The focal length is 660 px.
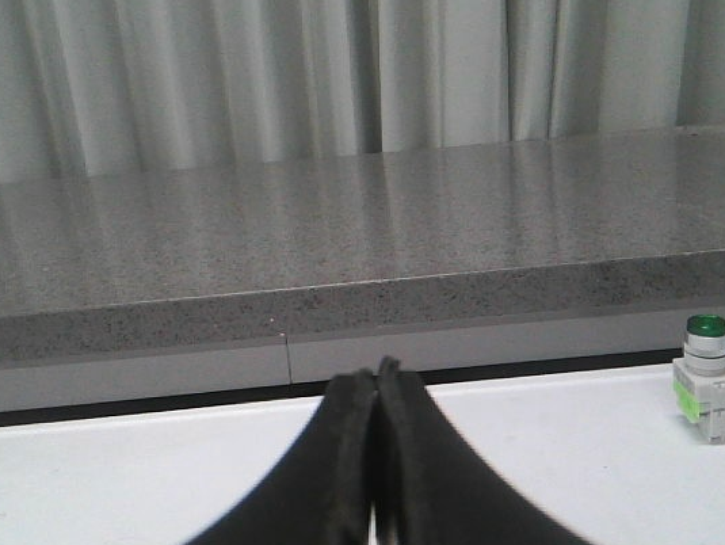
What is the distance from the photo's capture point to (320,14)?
3.497ft

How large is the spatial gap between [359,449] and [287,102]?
1075mm

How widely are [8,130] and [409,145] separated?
0.662m

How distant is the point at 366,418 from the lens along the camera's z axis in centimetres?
10.3

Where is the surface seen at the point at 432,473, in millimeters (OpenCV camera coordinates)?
(9, 25, 84)

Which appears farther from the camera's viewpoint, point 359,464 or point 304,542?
point 359,464

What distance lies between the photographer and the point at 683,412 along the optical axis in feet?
1.473

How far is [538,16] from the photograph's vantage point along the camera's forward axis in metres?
1.049

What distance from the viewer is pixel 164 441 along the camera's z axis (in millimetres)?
503

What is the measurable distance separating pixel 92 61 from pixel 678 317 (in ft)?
3.153

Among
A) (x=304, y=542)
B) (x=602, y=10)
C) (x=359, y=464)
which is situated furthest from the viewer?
(x=602, y=10)

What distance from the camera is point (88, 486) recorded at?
1.507 feet

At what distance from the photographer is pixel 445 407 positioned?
0.509 metres

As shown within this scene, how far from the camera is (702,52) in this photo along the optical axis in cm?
115.2

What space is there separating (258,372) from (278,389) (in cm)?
2.4

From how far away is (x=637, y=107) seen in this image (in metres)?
1.154

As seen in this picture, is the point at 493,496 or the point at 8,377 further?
the point at 8,377

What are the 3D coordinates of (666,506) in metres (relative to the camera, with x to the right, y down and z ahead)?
(0.176, 0.135, 0.388)

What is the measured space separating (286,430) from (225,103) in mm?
770

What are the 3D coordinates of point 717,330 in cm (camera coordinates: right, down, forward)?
(22.4, 3.6, 41.9)

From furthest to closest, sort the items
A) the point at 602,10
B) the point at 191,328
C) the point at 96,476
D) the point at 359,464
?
1. the point at 602,10
2. the point at 191,328
3. the point at 96,476
4. the point at 359,464

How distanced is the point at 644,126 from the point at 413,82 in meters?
0.416

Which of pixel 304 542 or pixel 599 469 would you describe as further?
pixel 599 469
